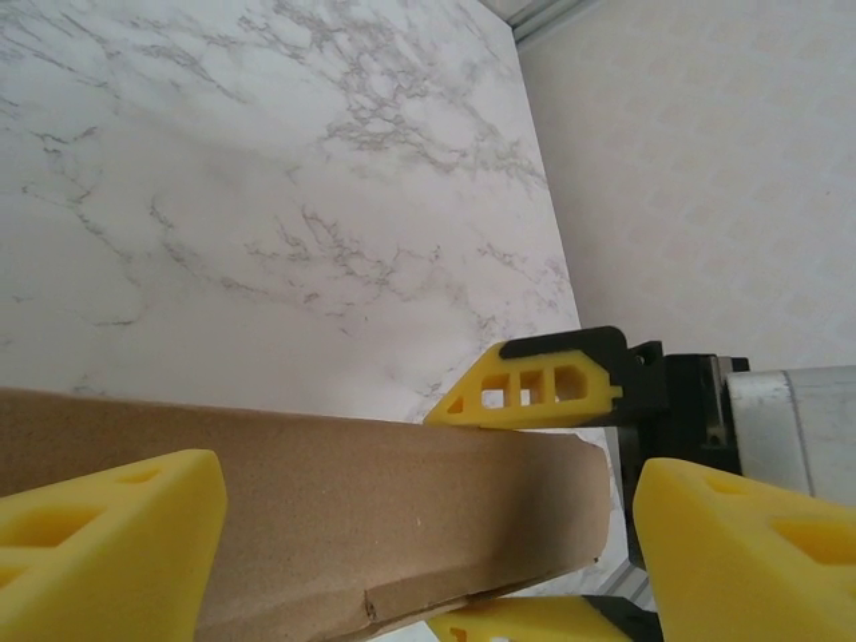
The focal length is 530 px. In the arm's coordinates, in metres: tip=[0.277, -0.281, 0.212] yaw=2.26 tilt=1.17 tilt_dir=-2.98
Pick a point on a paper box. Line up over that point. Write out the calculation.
Paper box: pixel (335, 522)
Going straight down, the gripper lands at: (297, 491)
Gap right in the image ≈ 0.011 m
Gap up in the image ≈ -0.005 m
Image right, in the arm's axes = (cos(yaw), sin(yaw)) = (cos(2.26), sin(2.26)) = (-0.636, 0.772)
Image up, in the arm's axes = (-sin(yaw), cos(yaw)) = (-0.772, -0.636)
Move = gap right × image right + gap up × image up = 0.011 × (-0.636, 0.772) + (-0.005) × (-0.772, -0.636) = (-0.003, 0.012) m
New position = tip + move = (0.277, -0.281) + (-0.003, 0.012) = (0.274, -0.269) m
Distance to move = √((-0.003)² + 0.012²) = 0.012 m
Lined up before moving (within 0.02 m)? 0.012 < 0.02, so yes
